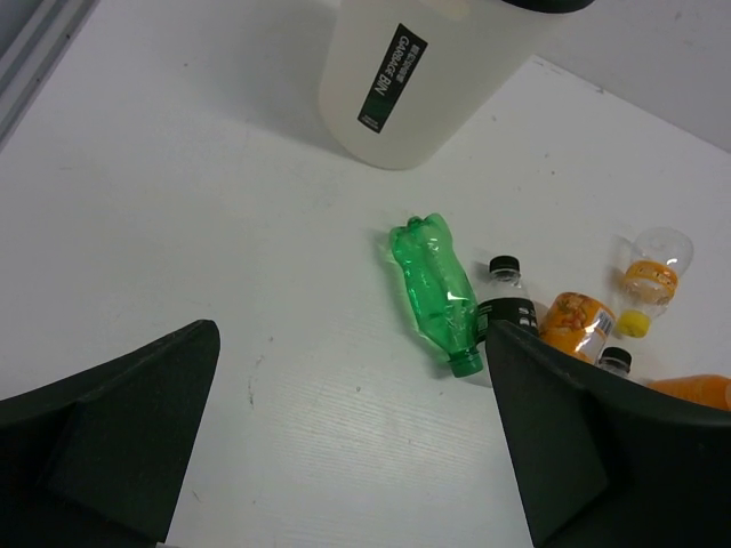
need width of the green plastic bottle at (440, 291)
Answer in centimetres. Roughly is fine. Number only.
=> 6
Tell me: the dark label at (407, 48) or the green plastic bottle at (440, 291), which is nearer the camera?
=> dark label
How long is the green plastic bottle at (440, 291) in actual size (centimetres)? Roughly is fine. Number only.
=> 16
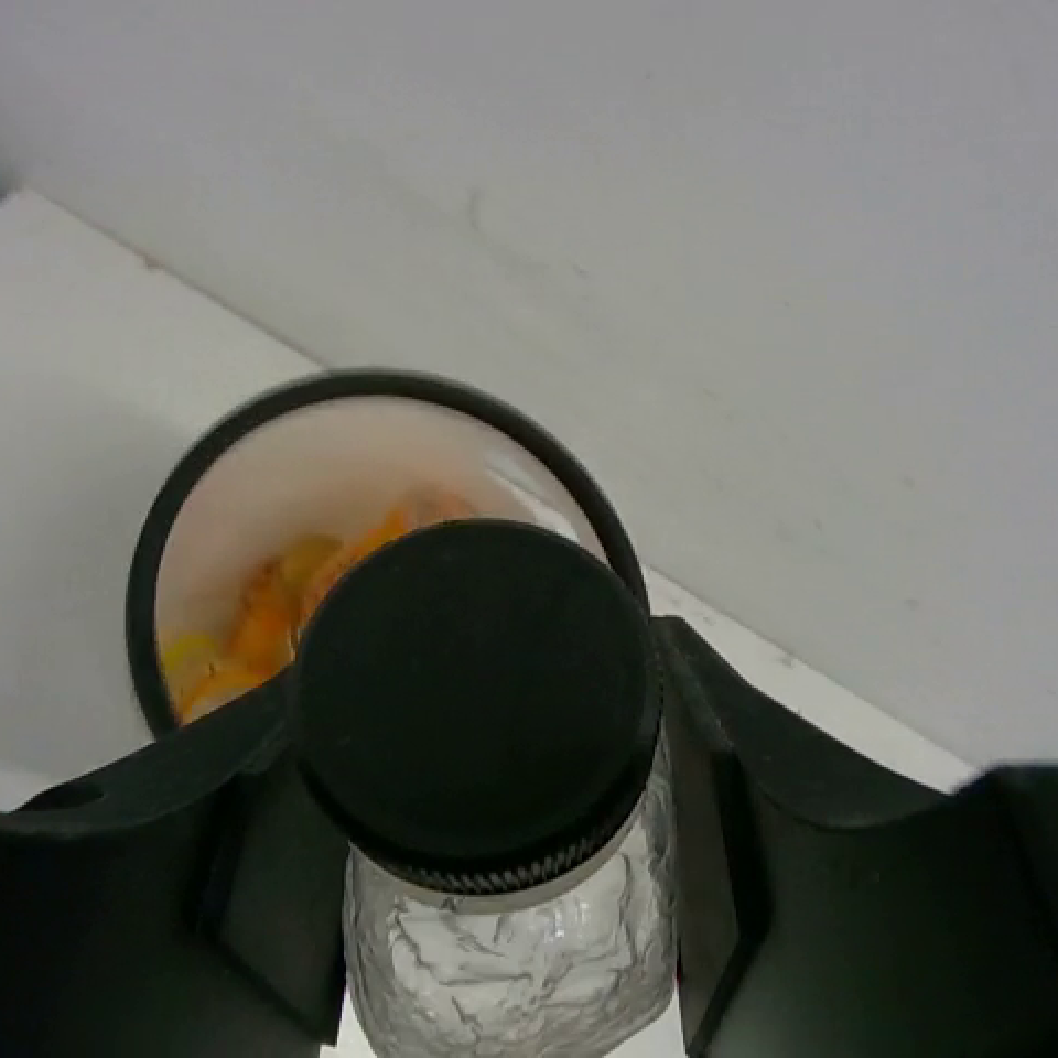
need width of the black cap
Answer in centimetres. Roughly is fine. Number only.
=> 4
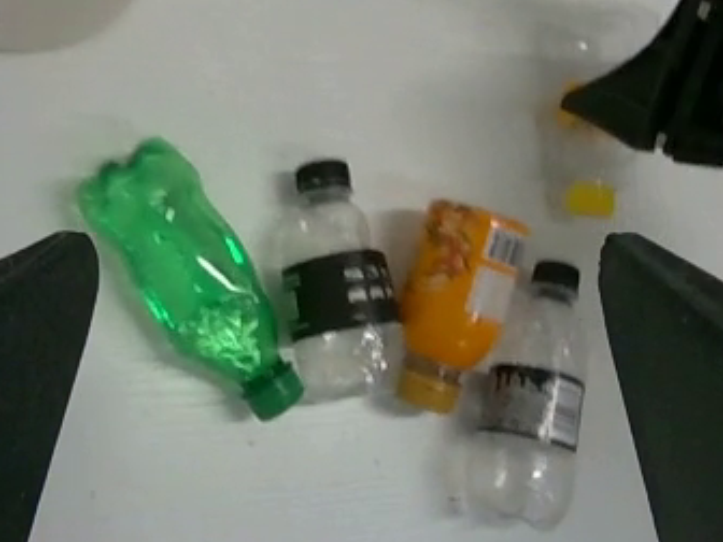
need width of the green bottle at (192, 274)
Answer in centimetres. Roughly is fine. Number only.
=> 6
